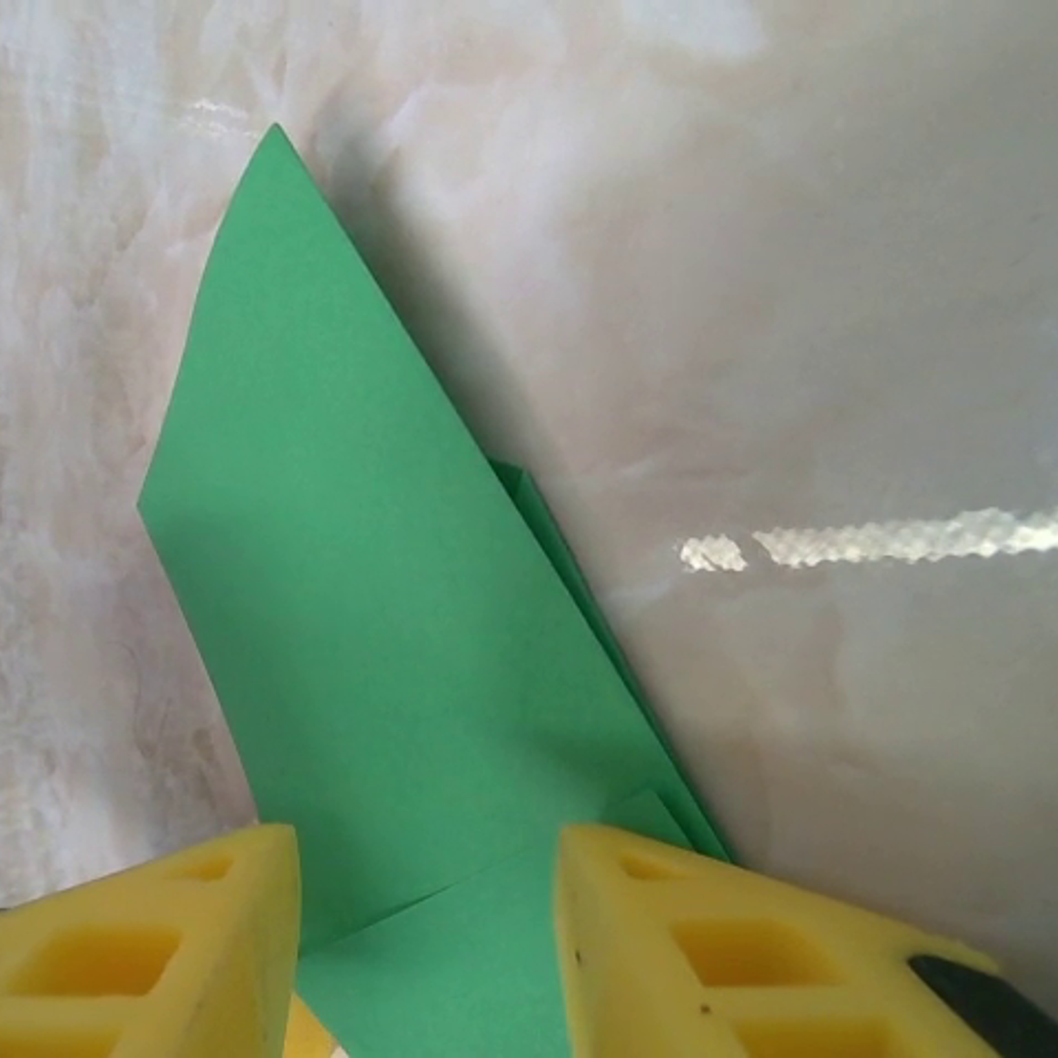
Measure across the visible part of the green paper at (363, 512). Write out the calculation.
Real span ≈ 10.1 cm
Edge pixels: (241, 182), (494, 862)
Apparent span = √((494 - 241)² + (862 - 182)²) = 726 px
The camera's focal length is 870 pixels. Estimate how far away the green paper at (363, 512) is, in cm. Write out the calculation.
Distance from the camera = focal length · real span / apparent span = 870 · 10.1 / 726 = 12.1 cm
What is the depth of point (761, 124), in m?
0.08
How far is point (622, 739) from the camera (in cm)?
9.2
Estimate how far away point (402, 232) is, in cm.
11.6
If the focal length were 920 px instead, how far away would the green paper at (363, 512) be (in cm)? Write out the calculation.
Distance from the camera = focal length · real span / apparent span = 920 · 10.1 / 726 = 12.8 cm
